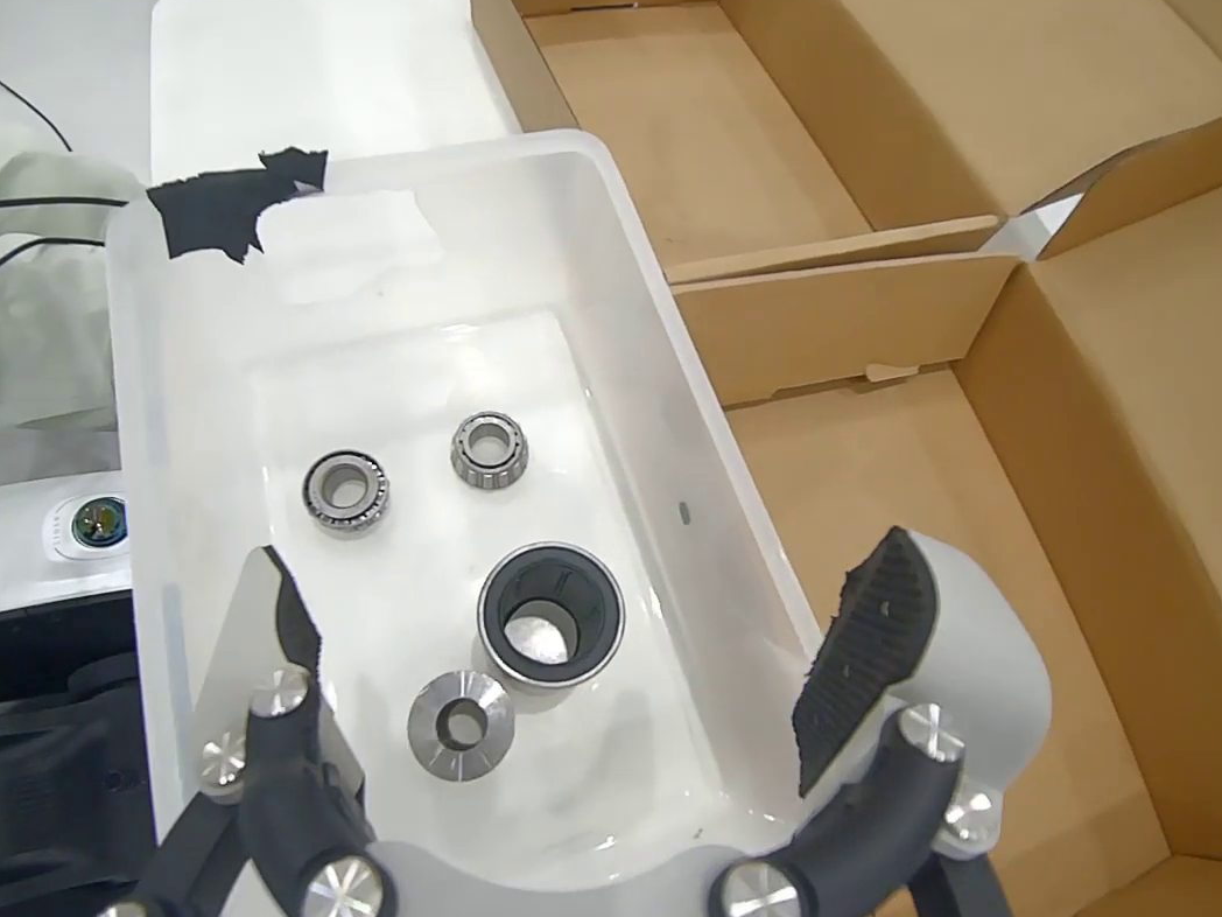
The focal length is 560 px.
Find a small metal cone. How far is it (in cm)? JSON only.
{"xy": [461, 726], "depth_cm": 19.7}
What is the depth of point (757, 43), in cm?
39.6
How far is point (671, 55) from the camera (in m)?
0.389
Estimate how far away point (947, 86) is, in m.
0.307
